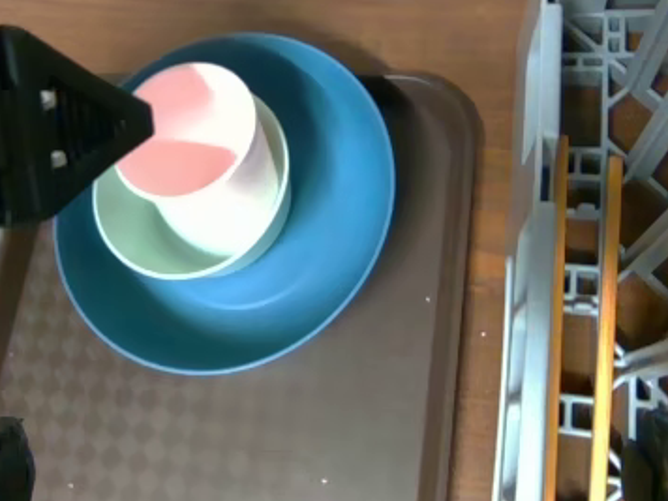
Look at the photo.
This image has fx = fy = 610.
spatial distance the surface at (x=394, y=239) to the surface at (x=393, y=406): 95mm.
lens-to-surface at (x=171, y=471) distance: 349mm.
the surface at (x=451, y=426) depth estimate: 323mm.
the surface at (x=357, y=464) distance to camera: 329mm.
